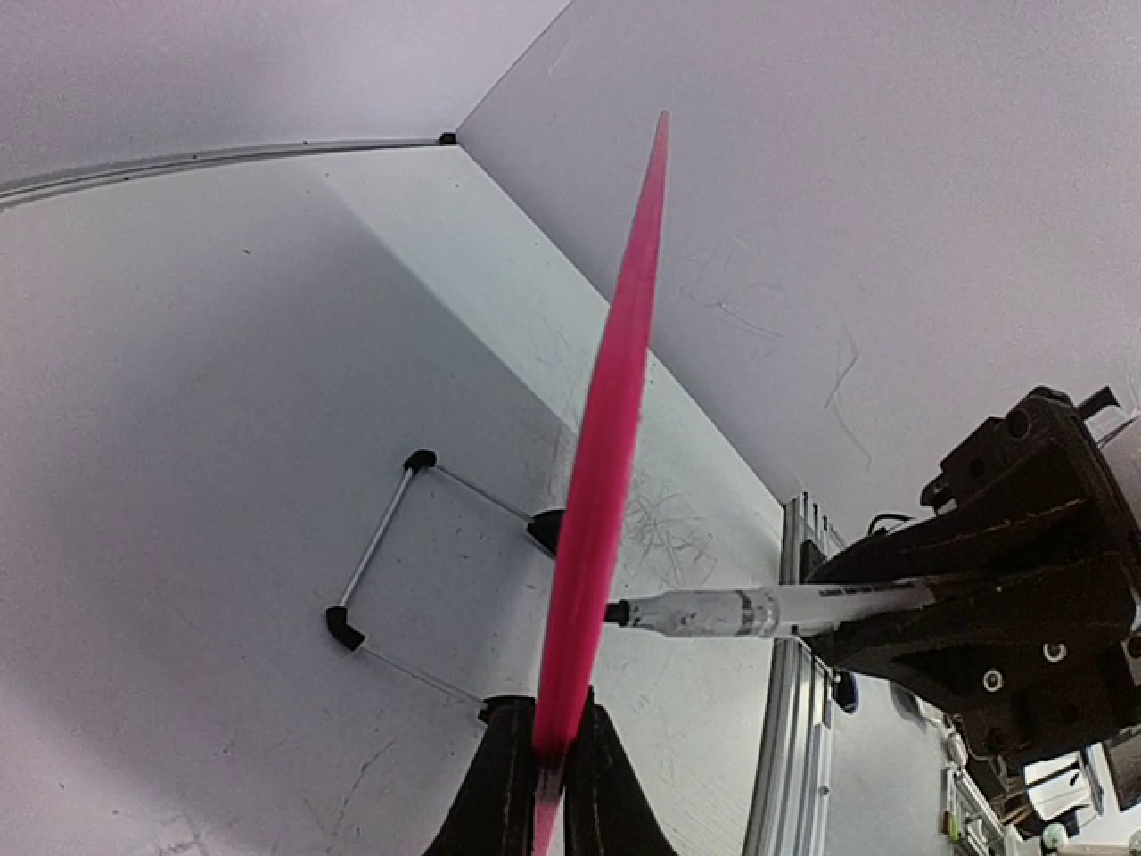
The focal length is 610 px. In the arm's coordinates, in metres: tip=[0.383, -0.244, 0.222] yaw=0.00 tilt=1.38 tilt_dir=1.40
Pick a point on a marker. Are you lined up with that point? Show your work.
Marker: at (749, 612)
Spot straight below the gripper: (241, 825)
Offset right in the picture ≈ 0.017 m
Offset up in the picture ≈ 0.013 m
Picture right, in the arm's axes = (cos(yaw), sin(yaw)) = (cos(0.00), sin(0.00)) = (1.000, 0.000)
Picture up, in the arm's axes = (-sin(yaw), cos(yaw)) = (0.000, 1.000)
Move = offset right × picture right + offset up × picture up = 0.017 × (1.000, 0.000) + 0.013 × (0.000, 1.000) = (0.017, 0.013) m
New position = tip + move = (0.383, -0.244) + (0.017, 0.013) = (0.400, -0.231) m
Length of the move = √(0.017² + 0.013²) = 0.021 m
Lined up (within 0.02 m)? 0.021 ≥ 0.02, so no
